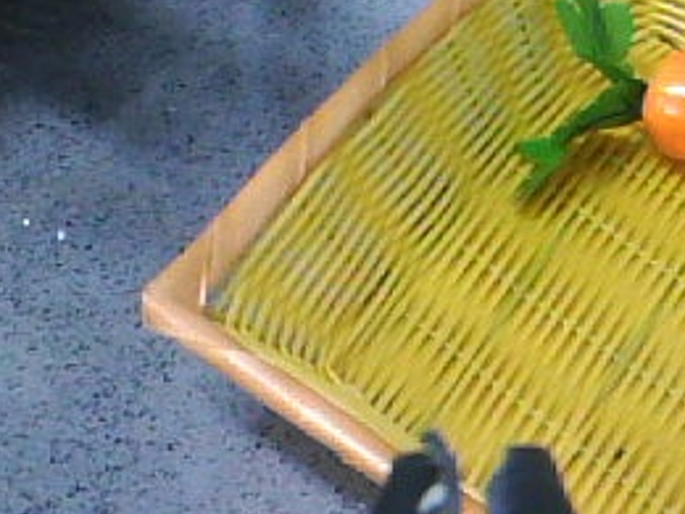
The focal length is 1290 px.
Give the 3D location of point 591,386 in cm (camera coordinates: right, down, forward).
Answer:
(8.0, 4.2, 41.3)

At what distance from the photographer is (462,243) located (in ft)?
1.459

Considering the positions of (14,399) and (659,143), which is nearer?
(14,399)

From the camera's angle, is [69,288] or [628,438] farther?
[69,288]

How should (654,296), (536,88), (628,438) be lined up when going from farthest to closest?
(536,88), (654,296), (628,438)

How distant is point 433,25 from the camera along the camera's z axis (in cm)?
43.4

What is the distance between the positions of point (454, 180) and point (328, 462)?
10.9 cm

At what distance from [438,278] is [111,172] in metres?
0.132

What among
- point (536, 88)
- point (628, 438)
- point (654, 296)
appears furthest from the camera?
point (536, 88)

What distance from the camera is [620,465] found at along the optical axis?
39.4 cm

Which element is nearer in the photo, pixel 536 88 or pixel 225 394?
pixel 225 394

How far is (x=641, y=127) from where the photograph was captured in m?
0.483

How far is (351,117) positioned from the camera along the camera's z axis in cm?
41.1

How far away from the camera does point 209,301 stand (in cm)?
37.1

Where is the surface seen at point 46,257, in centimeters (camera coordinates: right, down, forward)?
(-10.2, 0.0, 46.0)

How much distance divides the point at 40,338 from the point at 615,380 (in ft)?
0.620

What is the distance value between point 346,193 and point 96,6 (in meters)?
0.183

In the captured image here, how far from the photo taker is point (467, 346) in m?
0.421

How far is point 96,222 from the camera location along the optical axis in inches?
18.45

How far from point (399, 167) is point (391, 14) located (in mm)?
130

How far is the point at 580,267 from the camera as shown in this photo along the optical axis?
17.42 inches

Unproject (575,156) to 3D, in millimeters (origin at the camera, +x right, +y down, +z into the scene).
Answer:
(87, -37, 474)
